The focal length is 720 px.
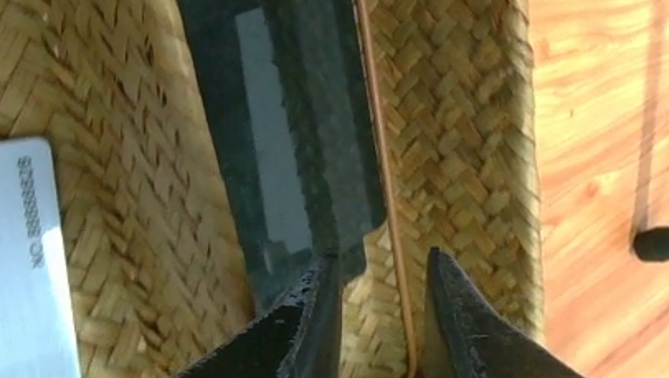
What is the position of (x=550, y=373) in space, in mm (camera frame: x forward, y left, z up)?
(85, -26, -22)

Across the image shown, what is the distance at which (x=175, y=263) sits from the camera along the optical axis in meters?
0.149

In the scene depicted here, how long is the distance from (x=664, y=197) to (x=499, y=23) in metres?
0.254

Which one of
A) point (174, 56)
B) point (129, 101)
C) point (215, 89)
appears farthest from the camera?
point (215, 89)

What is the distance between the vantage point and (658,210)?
369mm

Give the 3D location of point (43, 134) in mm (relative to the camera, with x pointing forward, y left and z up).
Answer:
(159, 62, 12)

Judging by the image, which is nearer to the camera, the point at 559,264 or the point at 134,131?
the point at 134,131

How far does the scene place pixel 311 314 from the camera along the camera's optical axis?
10.6 cm

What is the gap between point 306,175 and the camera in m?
0.202

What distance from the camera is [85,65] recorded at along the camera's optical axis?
5.67 inches

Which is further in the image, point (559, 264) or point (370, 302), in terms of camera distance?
point (559, 264)

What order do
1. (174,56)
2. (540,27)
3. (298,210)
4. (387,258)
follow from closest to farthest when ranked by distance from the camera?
(174,56) → (298,210) → (387,258) → (540,27)

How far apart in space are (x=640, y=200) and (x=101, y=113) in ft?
0.946

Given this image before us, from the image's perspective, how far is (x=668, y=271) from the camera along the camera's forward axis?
0.399m

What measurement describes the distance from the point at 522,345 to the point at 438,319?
15 millimetres

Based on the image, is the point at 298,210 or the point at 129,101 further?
the point at 298,210

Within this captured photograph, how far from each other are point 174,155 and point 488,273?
11.1cm

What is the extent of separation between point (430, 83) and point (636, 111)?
178mm

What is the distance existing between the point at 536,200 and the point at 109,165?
0.336 ft

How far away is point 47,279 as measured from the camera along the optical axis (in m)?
0.165

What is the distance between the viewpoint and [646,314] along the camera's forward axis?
396 millimetres

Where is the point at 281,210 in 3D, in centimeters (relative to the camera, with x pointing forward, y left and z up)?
(20.0, 1.4, -0.6)

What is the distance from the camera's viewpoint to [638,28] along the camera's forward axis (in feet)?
1.011
